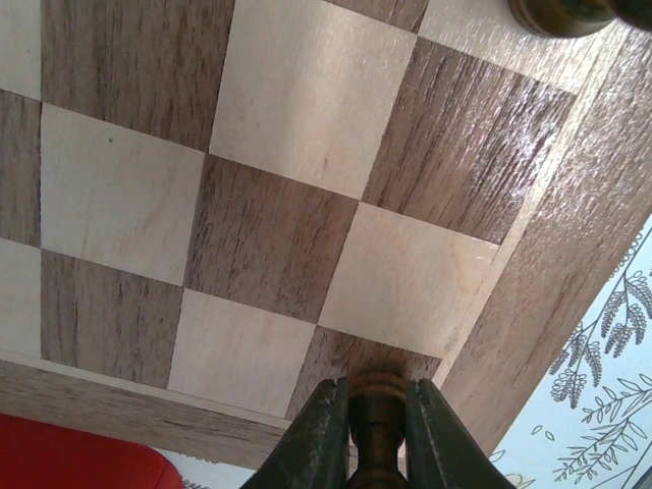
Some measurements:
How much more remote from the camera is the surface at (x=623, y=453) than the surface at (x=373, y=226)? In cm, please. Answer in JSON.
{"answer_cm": 5.4}
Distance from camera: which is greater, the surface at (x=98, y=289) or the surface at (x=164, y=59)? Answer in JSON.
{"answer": "surface at (x=98, y=289)"}
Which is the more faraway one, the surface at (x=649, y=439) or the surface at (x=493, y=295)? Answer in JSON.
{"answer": "surface at (x=649, y=439)"}
